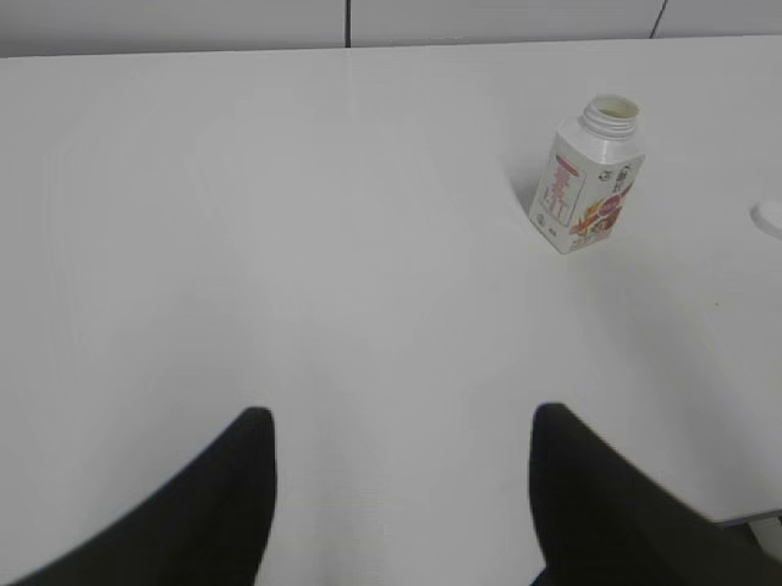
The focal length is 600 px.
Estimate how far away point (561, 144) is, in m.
0.441
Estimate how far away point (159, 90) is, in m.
0.632
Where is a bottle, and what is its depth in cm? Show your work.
Position in the image: (595, 159)
Edges: (555, 247), (621, 96)
Span in the image = sqrt((621 - 555)**2 + (247 - 96)**2) = 165 px
Actual span ~ 12.7 cm
Depth = focal length * actual span / span in the image = 600 * 12.7 / 165 = 46.2 cm
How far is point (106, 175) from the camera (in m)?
0.538
